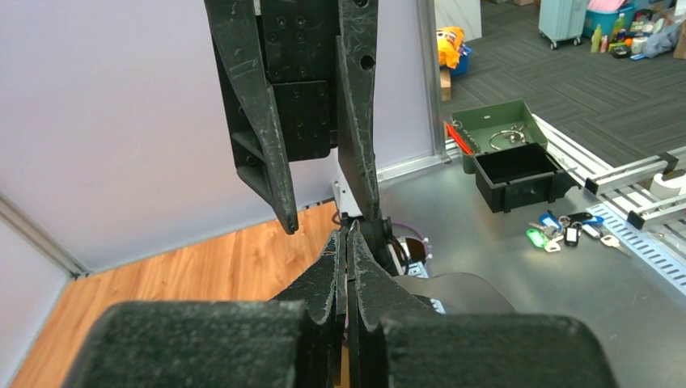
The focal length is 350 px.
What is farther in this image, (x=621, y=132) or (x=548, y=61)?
(x=548, y=61)

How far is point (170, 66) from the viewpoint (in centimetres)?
69.3

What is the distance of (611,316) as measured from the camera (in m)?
0.516

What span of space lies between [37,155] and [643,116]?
290.2 cm

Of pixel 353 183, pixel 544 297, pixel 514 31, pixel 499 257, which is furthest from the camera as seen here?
pixel 514 31

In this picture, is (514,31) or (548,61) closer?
(548,61)

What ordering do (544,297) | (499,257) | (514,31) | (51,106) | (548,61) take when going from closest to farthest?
(544,297) → (499,257) → (51,106) → (548,61) → (514,31)

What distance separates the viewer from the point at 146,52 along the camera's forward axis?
670 mm

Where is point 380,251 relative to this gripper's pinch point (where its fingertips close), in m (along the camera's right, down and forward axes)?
(0.056, 0.078, 0.469)

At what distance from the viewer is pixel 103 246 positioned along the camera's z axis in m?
0.911

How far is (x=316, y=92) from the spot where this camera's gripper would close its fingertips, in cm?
9.8

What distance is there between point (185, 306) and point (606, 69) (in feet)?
11.532

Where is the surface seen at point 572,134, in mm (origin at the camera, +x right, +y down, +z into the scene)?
(1406, -397, 2186)

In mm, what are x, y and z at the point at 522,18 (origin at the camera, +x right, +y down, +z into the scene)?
(1998, -2057, 3986)

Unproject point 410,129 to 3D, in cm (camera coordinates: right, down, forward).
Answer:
(15.4, -17.1, 88.0)

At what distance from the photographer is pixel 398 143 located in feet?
2.942

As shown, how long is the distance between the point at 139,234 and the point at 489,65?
3245mm

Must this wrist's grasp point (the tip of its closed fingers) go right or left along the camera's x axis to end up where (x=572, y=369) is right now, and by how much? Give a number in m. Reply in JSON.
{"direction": "right", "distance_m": 0.021}

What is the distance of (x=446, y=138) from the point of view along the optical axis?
0.973 meters

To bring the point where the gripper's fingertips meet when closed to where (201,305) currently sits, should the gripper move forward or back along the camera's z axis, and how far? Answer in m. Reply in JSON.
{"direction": "back", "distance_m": 0.112}

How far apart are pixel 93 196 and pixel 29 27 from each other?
365 millimetres

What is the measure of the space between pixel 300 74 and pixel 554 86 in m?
3.076

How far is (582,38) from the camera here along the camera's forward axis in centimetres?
322.7

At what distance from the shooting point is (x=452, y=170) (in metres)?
0.864

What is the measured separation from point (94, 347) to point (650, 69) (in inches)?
139.29

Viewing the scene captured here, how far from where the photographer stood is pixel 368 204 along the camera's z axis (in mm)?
165

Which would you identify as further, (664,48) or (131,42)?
(664,48)
